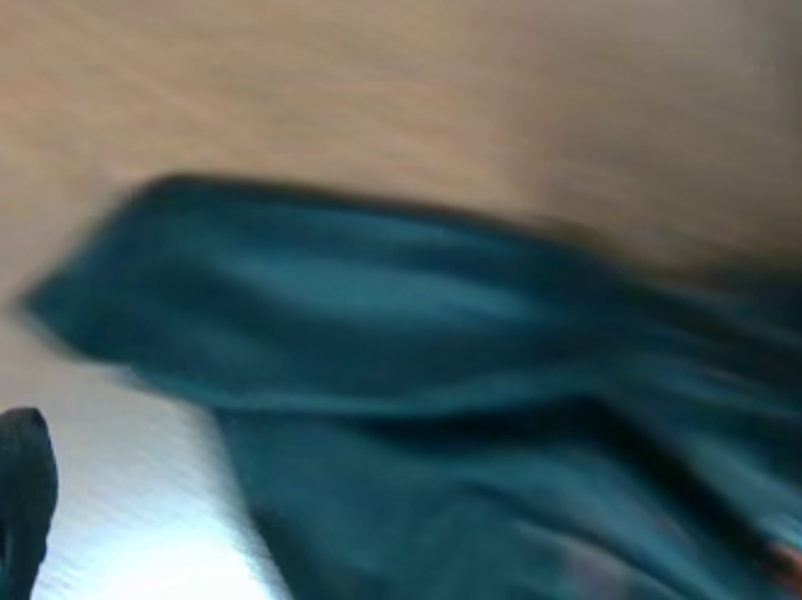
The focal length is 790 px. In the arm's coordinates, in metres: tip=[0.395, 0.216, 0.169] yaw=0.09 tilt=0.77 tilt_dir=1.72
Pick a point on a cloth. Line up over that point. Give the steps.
Cloth: at (526, 426)
Going straight down, the gripper lands at: (463, 466)
Gap right in the image ≈ 0.021 m
Gap up in the image ≈ 0.013 m
Image right, in the arm's axes = (cos(yaw), sin(yaw)) = (cos(0.09), sin(0.09)) = (0.996, 0.090)
Image up, in the arm's axes = (-sin(yaw), cos(yaw)) = (-0.090, 0.996)
Move = gap right × image right + gap up × image up = 0.021 × (0.996, 0.090) + 0.013 × (-0.090, 0.996) = (0.020, 0.015) m
Goal = tip + move = (0.395, 0.216) + (0.020, 0.015) = (0.415, 0.231) m
Length of the move = √(0.020² + 0.015²) = 0.025 m
Already lined up (within 0.02 m)? 0.025 ≥ 0.02, so no
